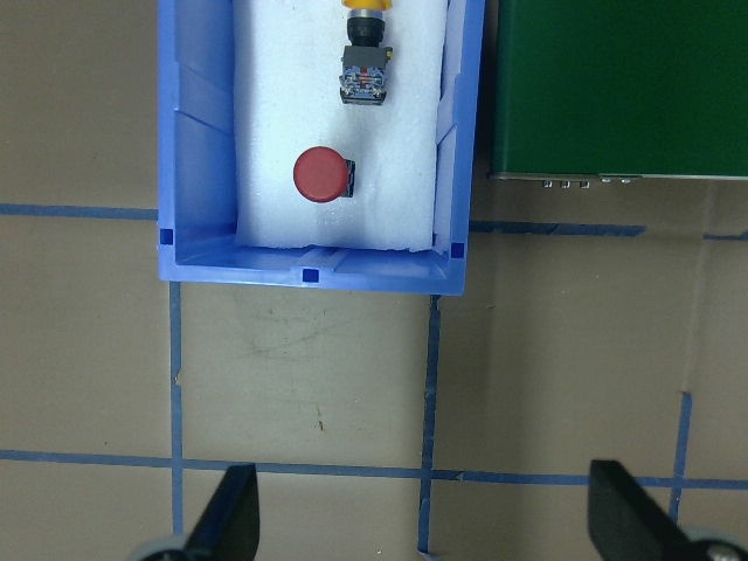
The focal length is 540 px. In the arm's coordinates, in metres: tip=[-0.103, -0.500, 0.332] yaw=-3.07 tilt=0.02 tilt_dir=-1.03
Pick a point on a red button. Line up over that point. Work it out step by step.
Red button: pixel (321, 174)
Going straight down, the gripper lands at: (397, 310)
Error right in the image ≈ -0.051 m
Error up in the image ≈ 0.113 m
Image right, in the arm's axes = (cos(yaw), sin(yaw)) = (cos(-3.07), sin(-3.07)) = (-0.997, -0.072)
Image up, in the arm's axes = (-sin(yaw), cos(yaw)) = (0.072, -0.997)
Move = error right × image right + error up × image up = -0.051 × (-0.997, -0.072) + 0.113 × (0.072, -0.997) = (0.059, -0.109) m
Target = tip + move = (-0.103, -0.500) + (0.059, -0.109) = (-0.044, -0.609) m
Distance to move = √(0.059² + (-0.109)²) = 0.124 m
Lined up before moving (within 0.02 m)? 0.124 ≥ 0.02, so no
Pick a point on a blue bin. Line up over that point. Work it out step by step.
Blue bin: pixel (192, 140)
Going straight down, the gripper lands at: (397, 310)
Error right in the image ≈ -0.139 m
Error up in the image ≈ 0.137 m
Image right, in the arm's axes = (cos(yaw), sin(yaw)) = (cos(-3.07), sin(-3.07)) = (-0.997, -0.072)
Image up, in the arm's axes = (-sin(yaw), cos(yaw)) = (0.072, -0.997)
Move = error right × image right + error up × image up = -0.139 × (-0.997, -0.072) + 0.137 × (0.072, -0.997) = (0.148, -0.127) m
Target = tip + move = (-0.103, -0.500) + (0.148, -0.127) = (0.045, -0.627) m
Distance to move = √(0.148² + (-0.127)²) = 0.195 m
Lined up before moving (within 0.02 m)? 0.195 ≥ 0.02, so no
